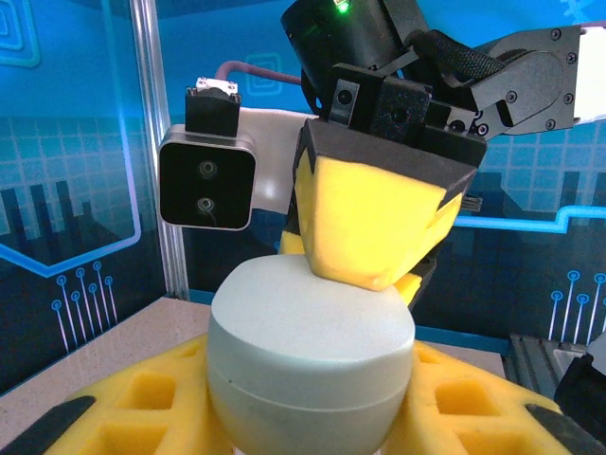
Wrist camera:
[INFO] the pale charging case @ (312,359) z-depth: 5.4 centimetres.
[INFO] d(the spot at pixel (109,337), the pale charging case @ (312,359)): 75.9 centimetres.
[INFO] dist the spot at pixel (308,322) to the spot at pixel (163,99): 83.8 centimetres.
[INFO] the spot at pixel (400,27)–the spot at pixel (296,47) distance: 5.9 centimetres.
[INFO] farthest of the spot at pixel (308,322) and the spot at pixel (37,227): The spot at pixel (37,227).
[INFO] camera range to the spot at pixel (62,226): 64.4 centimetres.
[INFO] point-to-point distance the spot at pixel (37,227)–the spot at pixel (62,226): 4.4 centimetres.
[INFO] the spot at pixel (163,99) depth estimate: 78.8 centimetres.
